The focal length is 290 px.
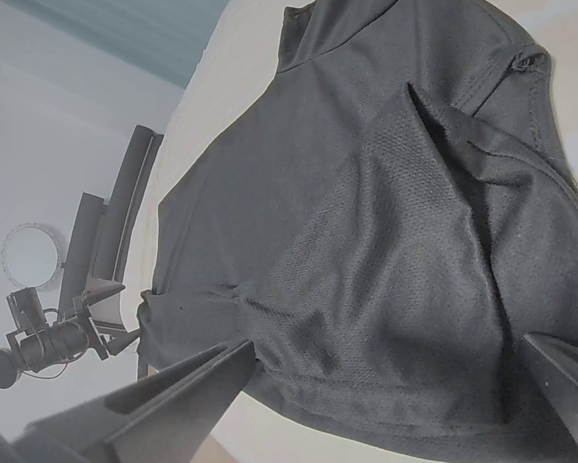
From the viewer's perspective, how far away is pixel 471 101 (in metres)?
0.105

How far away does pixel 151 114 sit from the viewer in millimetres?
2323

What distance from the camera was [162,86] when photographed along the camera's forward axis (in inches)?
93.30

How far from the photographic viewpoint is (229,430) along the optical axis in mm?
232

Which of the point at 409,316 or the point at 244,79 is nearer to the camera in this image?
the point at 409,316

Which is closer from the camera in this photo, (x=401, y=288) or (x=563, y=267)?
(x=563, y=267)

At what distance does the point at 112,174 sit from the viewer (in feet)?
7.251

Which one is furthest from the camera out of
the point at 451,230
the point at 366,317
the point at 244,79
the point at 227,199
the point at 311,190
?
the point at 244,79

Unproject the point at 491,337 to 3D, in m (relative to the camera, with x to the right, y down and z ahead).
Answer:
(0.067, 0.039, 0.081)

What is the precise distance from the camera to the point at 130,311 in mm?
757

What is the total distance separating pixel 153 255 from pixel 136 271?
177 millimetres

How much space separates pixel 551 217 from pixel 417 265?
0.181 ft

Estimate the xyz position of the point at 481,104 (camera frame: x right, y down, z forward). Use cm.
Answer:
(8.3, -5.6, 10.2)

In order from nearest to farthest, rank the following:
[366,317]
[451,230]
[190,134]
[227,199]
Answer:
[451,230] < [366,317] < [227,199] < [190,134]

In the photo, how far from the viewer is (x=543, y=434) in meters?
0.059

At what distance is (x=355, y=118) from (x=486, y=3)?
0.346 ft

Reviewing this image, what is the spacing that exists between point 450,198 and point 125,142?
8.716 ft

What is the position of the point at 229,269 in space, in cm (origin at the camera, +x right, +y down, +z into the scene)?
(-5.5, 3.5, 27.4)

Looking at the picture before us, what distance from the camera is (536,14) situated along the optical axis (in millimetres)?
83

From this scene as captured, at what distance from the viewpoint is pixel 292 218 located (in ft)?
0.670

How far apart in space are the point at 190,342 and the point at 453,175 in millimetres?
312

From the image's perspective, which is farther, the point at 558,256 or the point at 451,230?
the point at 451,230

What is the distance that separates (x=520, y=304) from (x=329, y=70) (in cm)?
21.3
